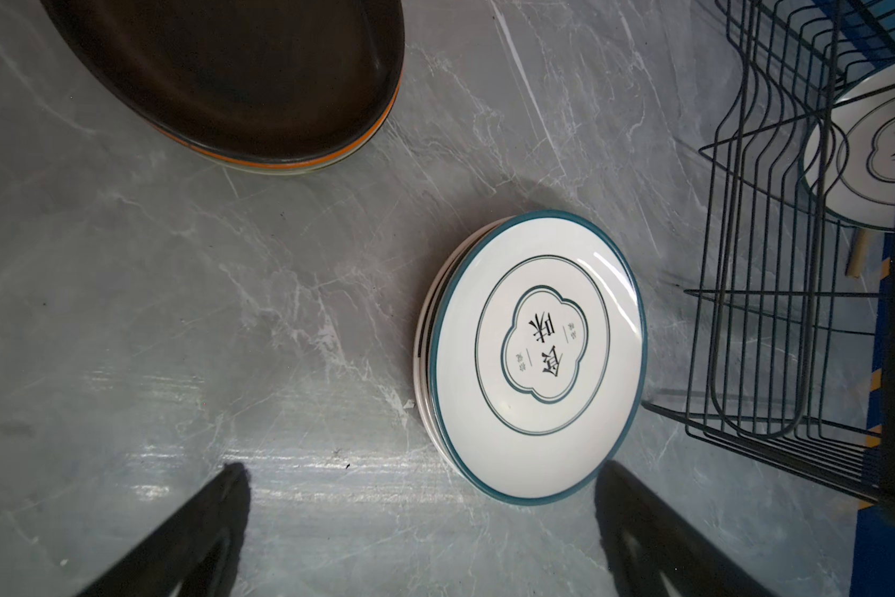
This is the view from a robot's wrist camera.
**Question:** How big is the gap between the gripper tips and the dark plate at [254, 57]?
Options: 7.5 inches | 5.0 inches | 16.6 inches | 11.1 inches
**Answer:** 7.5 inches

**Question:** Give me the fingertip distance to the large white plate at [538, 345].
Options: 4.0 inches | 7.0 inches | 12.3 inches
**Answer:** 7.0 inches

